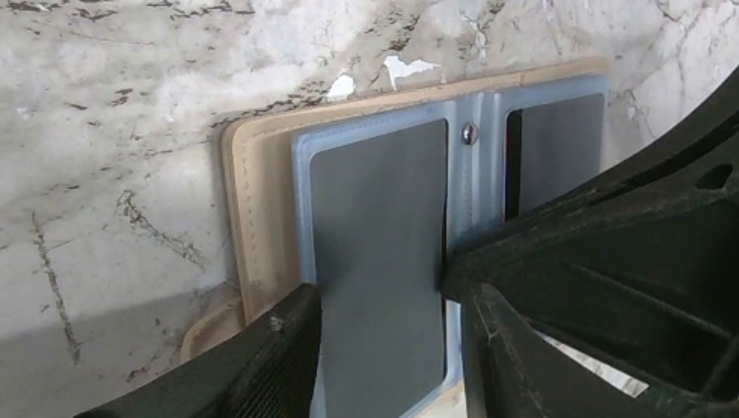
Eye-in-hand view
Between the surface at <168, 387> and the surface at <530, 359>, how far is it in inches? Round it. Tell me briefly.
2 inches
What is the range offset of the surface at <723, 391> behind the surface at <530, 359> in inches? Round it. Answer in a sentence.
Depth difference is 3 inches.
Order the surface at <168, 387> and the surface at <323, 397> by distance to the camera: which is closest? Answer in a sentence.
The nearer one is the surface at <168, 387>.
